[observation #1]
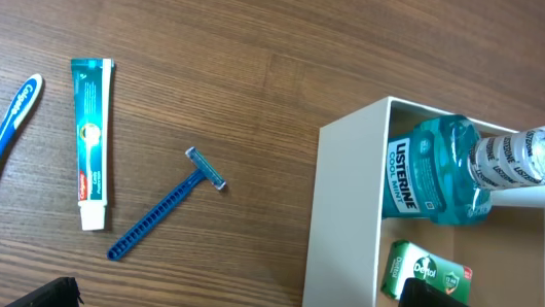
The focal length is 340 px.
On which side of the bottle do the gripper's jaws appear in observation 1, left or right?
Left

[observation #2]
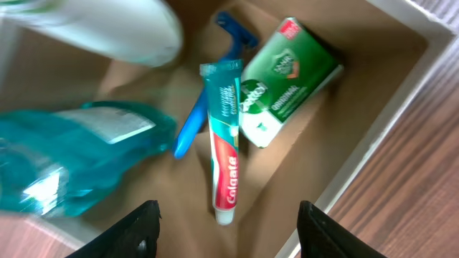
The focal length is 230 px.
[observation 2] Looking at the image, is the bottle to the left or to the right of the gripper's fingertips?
Left

